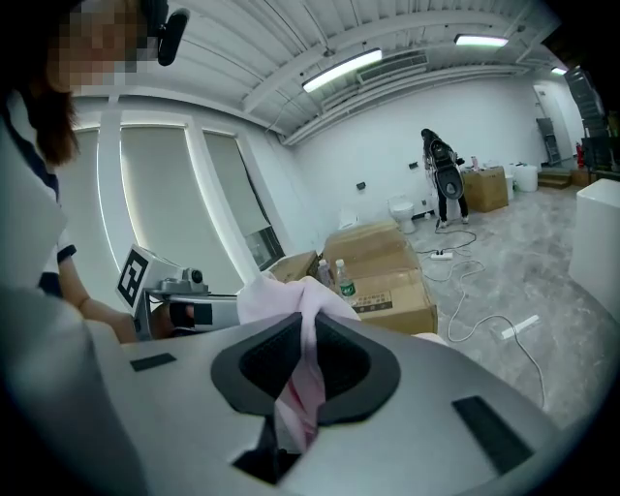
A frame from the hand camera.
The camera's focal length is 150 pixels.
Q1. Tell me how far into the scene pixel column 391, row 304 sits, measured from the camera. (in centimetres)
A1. 53.3 centimetres from the camera.

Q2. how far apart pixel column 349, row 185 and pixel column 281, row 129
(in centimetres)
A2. 186.0 centimetres

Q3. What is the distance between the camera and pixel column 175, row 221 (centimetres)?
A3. The depth is 105.0 centimetres.

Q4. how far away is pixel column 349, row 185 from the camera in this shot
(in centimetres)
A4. Pixel column 349, row 185 sits about 291.7 centimetres away.

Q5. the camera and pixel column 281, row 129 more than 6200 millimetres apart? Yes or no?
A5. No

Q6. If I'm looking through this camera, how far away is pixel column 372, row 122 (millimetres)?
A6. About 2301 millimetres.

